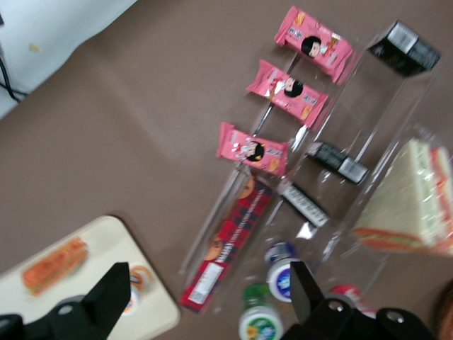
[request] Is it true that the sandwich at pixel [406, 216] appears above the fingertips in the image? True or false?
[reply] True
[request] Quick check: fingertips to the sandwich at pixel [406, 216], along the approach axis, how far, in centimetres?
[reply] 13.4 centimetres
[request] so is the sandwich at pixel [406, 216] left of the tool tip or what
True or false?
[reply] False
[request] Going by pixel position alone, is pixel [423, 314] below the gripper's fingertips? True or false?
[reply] True
